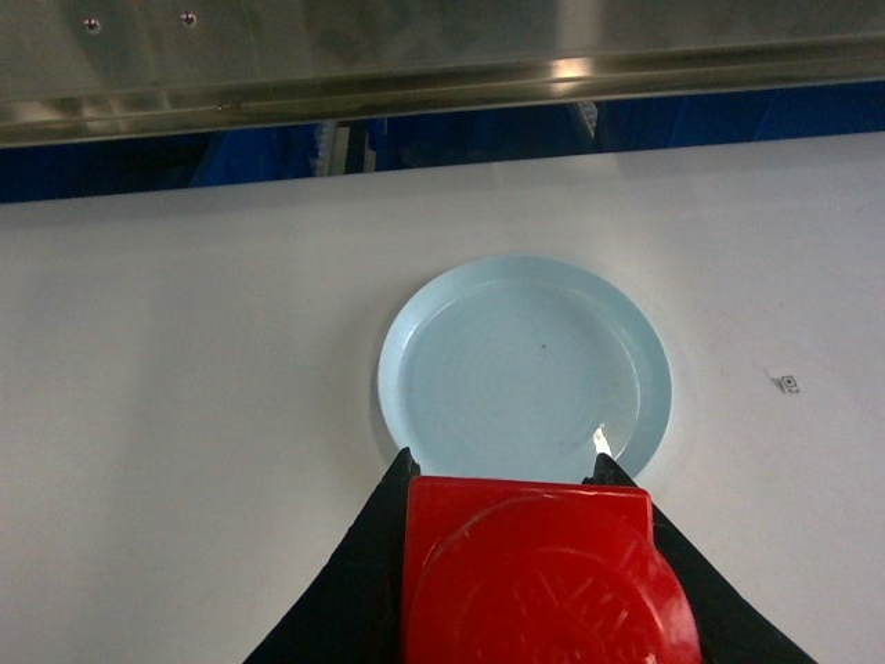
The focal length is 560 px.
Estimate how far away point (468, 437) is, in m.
0.343
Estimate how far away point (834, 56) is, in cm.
38.6
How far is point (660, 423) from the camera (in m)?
0.336
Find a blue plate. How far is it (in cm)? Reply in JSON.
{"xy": [520, 365], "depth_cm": 36.8}
